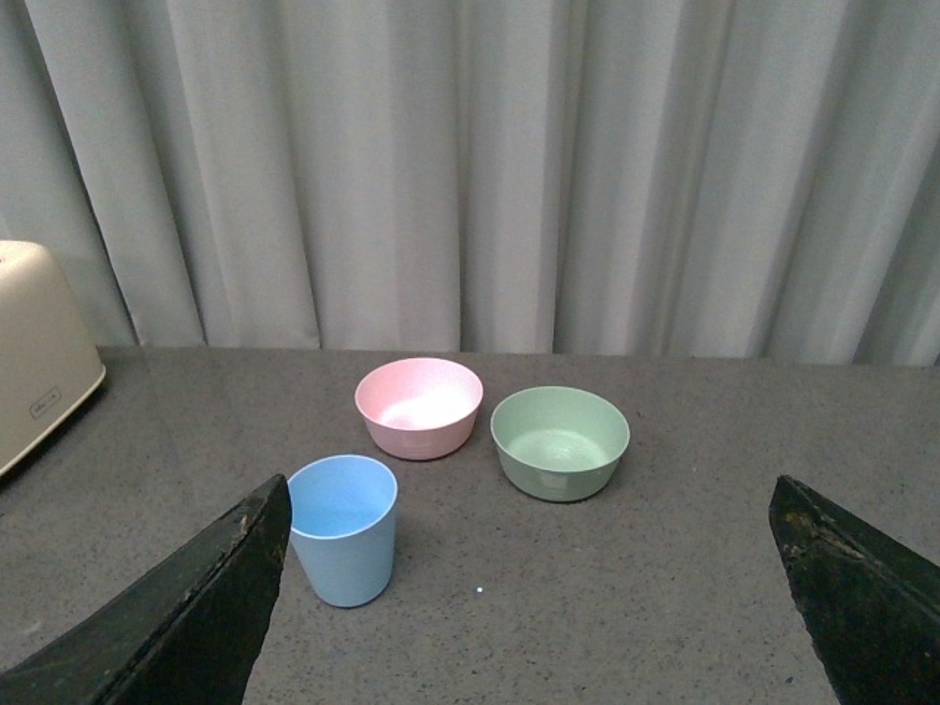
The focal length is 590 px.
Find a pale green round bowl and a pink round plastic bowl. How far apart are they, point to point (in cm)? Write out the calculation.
Pale green round bowl: at (560, 439), depth ≈ 55.0 cm
Pink round plastic bowl: at (417, 406), depth ≈ 60.1 cm
Offset in the image plane ≈ 14.1 cm
Depth offset = 60.1 - 55.0 = 5.1 cm
Straight-line distance = √(offset in the image plane² + depth offset²) = √(14.1² + 5.1²) = 15.0 cm
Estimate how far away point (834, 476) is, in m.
0.52
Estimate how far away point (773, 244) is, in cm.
63.8
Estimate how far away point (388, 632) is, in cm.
38.7
